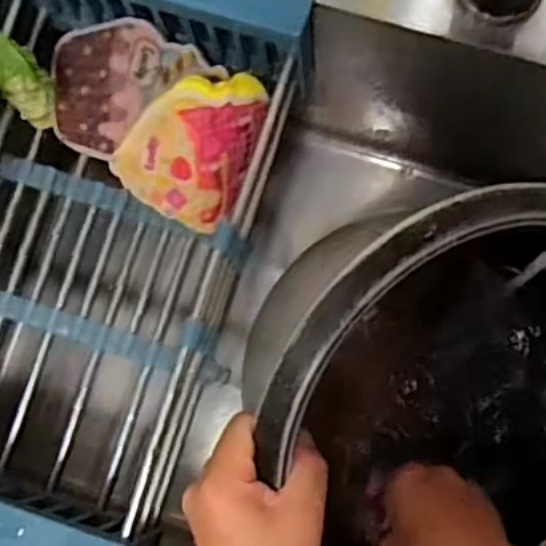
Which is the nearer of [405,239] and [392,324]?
[405,239]

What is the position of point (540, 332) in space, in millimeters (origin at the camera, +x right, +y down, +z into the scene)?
(184, 42, 526)

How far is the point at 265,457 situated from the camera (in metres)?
0.377

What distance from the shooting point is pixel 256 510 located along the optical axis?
367 mm

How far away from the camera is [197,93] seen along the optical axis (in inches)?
18.11

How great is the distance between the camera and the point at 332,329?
1.206 feet

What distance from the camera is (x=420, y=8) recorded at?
1.985 feet

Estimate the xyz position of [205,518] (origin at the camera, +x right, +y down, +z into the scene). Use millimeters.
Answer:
(-33, 122, 369)

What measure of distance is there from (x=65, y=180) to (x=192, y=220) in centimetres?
10.0

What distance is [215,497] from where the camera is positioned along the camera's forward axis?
1.207 feet

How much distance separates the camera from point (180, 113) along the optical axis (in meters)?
0.467

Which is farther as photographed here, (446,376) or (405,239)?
(446,376)

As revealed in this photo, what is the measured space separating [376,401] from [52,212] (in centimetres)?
26.4

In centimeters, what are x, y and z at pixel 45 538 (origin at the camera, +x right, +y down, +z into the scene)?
(-12.6, 14.7, 41.1)

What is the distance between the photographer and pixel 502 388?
535mm

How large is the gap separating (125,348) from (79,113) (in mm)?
157

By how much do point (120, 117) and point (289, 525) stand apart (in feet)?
0.947

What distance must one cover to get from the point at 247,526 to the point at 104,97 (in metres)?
0.294

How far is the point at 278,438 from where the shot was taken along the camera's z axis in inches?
14.71

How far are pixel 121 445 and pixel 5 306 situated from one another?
0.403 ft
